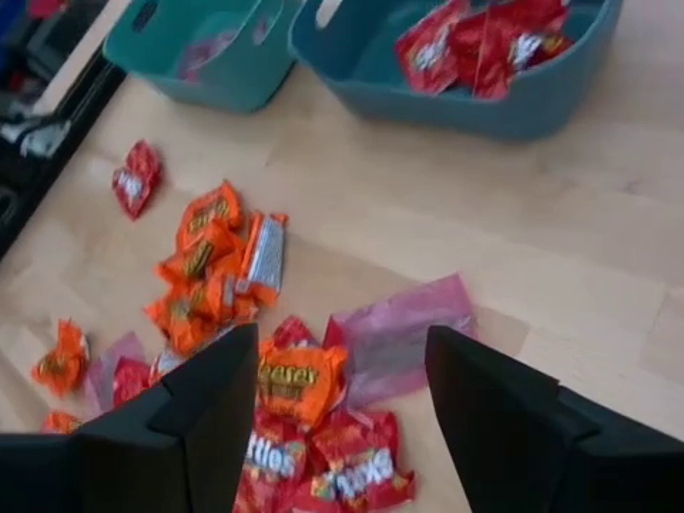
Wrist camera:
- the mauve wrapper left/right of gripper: Right.
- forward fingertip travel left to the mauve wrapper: 15.5 cm.
